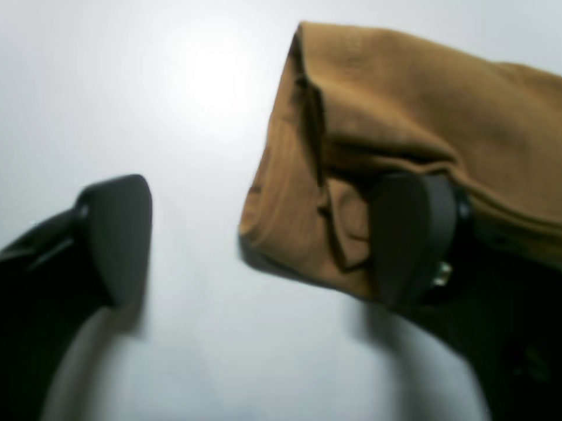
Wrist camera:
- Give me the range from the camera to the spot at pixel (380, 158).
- 0.092m
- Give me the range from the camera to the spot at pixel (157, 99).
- 0.110m
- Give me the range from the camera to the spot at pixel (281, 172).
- 0.095m
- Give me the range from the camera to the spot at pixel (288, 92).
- 0.100m
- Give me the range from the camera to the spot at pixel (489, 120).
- 0.093m
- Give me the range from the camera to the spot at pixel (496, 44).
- 0.124m
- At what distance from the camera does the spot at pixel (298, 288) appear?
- 0.113m
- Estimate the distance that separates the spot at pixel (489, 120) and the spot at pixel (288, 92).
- 0.058m
